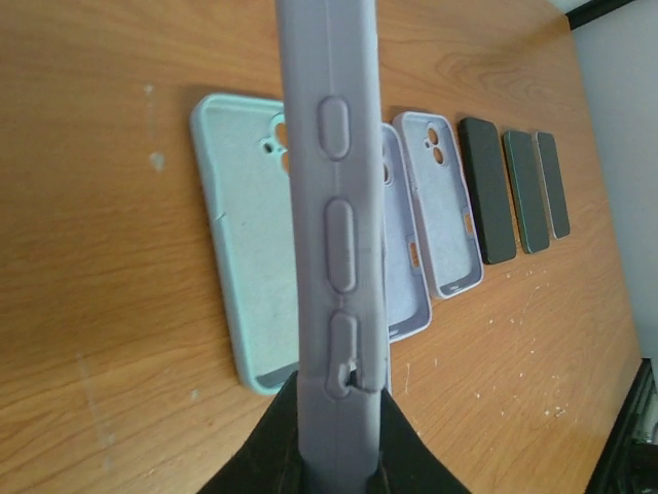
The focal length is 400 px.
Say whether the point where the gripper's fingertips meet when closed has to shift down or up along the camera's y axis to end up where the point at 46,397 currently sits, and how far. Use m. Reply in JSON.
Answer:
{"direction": "down", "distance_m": 0.019}

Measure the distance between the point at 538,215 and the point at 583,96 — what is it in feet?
1.505

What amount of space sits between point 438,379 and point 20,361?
0.267 m

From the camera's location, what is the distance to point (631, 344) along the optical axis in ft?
2.490

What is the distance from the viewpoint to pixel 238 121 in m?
0.214

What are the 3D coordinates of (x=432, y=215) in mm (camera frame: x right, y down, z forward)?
(88, -27, 331)

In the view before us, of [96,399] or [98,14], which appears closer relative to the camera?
[96,399]

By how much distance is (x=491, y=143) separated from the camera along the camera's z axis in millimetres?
420

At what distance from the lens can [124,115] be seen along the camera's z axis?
0.177m

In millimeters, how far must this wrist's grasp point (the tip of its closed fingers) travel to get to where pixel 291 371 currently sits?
123

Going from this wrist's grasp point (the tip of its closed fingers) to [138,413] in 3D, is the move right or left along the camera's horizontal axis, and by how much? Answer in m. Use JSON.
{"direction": "left", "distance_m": 0.078}

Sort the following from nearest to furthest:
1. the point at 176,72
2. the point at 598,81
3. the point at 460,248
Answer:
the point at 176,72 < the point at 460,248 < the point at 598,81

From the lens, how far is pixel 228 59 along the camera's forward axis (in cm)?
22.0

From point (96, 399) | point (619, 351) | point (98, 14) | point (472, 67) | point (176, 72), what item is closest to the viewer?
point (96, 399)

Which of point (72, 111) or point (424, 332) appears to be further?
point (424, 332)

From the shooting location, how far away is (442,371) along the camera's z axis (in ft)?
1.038

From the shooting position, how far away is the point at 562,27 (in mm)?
750

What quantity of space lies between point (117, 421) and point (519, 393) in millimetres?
381

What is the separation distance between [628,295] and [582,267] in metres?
0.290

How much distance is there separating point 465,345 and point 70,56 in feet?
1.089

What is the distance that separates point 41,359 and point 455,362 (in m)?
0.287

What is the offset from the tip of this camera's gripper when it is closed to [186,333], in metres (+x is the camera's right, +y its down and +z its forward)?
(-0.065, 0.004, 0.087)

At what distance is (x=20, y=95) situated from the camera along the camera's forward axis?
0.152 metres

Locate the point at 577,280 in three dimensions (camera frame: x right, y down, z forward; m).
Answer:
(0.368, 0.047, 0.584)

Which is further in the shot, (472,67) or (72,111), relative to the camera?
(472,67)

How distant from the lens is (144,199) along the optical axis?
17.8 centimetres

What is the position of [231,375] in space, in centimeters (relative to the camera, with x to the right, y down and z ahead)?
(-4.5, 6.1, 19.4)
